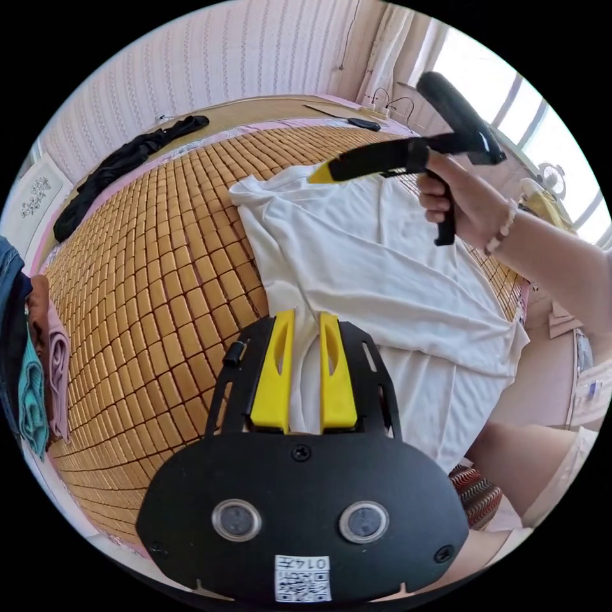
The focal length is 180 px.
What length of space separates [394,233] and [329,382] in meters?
0.322

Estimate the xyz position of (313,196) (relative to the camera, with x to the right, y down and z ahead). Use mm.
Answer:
(12, -218, 298)

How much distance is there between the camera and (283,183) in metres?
0.296

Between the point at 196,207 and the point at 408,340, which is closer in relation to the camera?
the point at 408,340

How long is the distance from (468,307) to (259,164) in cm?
54.3

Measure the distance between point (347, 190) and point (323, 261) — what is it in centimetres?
20.2

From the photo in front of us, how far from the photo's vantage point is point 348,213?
0.982ft

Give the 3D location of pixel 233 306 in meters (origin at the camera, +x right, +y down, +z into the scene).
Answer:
(-0.097, -0.007, 0.222)

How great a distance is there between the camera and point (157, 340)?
19.0cm

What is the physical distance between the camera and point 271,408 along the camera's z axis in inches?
2.52

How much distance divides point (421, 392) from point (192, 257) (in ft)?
1.258

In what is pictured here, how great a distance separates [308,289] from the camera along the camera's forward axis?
0.232 m

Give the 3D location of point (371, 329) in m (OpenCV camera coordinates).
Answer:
(0.081, 0.023, 0.220)

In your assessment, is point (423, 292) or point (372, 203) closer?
point (423, 292)

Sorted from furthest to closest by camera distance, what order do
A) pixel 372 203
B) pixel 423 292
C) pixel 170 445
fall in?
pixel 372 203 > pixel 423 292 > pixel 170 445

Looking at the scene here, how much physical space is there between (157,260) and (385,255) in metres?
0.377

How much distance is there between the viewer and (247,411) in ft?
0.202

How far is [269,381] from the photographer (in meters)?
0.075

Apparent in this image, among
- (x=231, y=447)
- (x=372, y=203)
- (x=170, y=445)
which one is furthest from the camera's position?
(x=372, y=203)

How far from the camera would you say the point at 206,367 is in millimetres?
190

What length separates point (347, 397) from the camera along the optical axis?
0.225 ft

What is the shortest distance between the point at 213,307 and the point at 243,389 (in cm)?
18.1

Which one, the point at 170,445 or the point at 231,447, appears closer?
the point at 231,447
